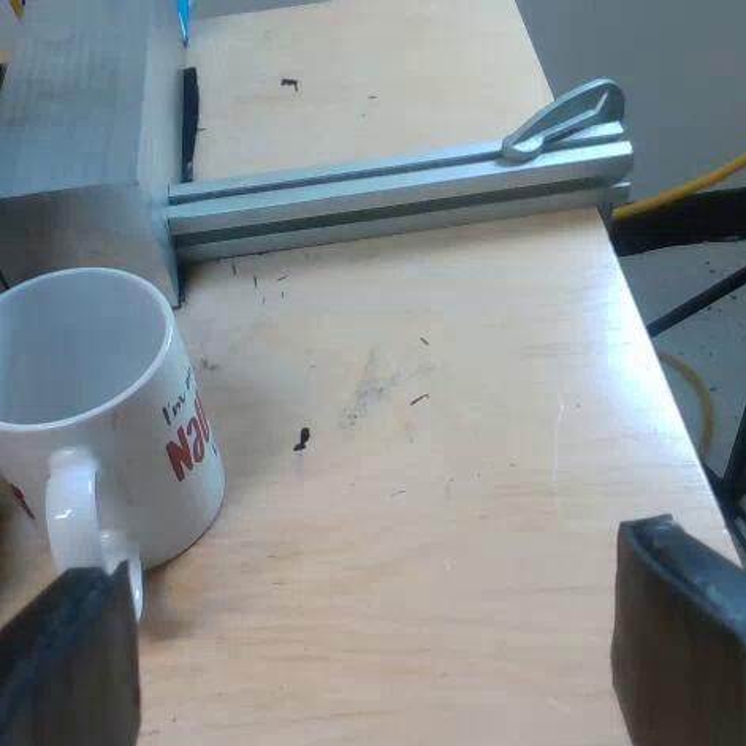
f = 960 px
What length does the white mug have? 12.1 cm
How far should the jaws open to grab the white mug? 7.7 cm
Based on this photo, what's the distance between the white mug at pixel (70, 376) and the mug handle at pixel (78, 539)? 11.0 cm
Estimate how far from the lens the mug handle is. 31.4 cm
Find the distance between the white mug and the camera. 40.4 cm
